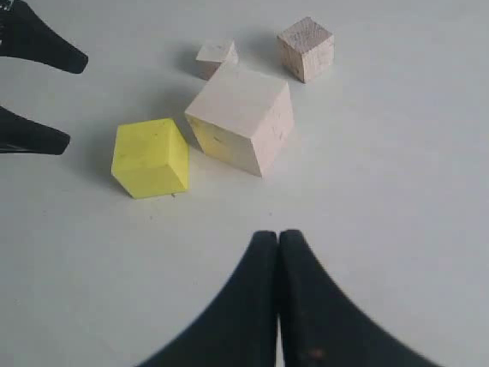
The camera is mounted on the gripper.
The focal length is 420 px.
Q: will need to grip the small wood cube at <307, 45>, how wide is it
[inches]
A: Something like 2.8 in.
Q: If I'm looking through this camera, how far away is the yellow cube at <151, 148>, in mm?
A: 430 mm, roughly.
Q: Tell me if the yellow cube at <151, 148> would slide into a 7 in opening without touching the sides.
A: yep
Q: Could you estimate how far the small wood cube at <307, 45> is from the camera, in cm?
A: 50.1 cm, roughly.
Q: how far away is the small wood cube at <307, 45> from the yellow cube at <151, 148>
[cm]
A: I'd say 21.7 cm.
